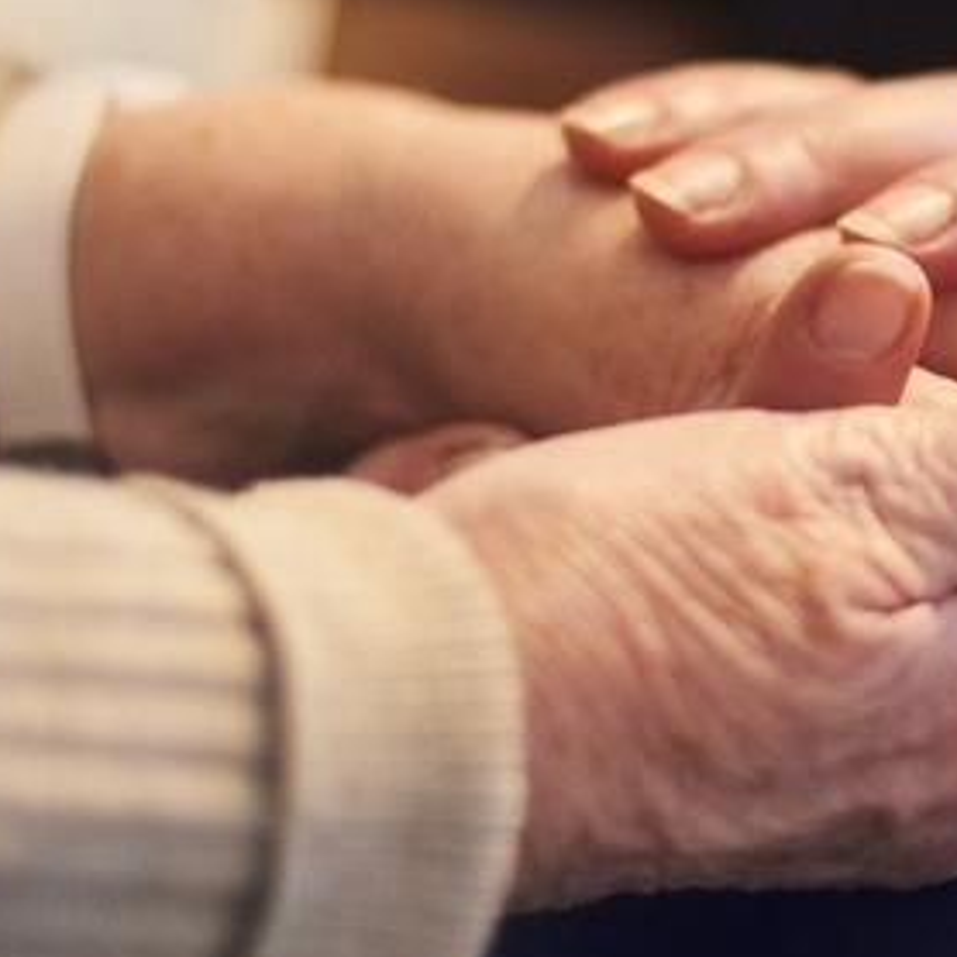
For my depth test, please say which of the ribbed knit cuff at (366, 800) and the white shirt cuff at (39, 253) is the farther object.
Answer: white shirt cuff
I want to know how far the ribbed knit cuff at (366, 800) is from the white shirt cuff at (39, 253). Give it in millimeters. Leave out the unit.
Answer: 196
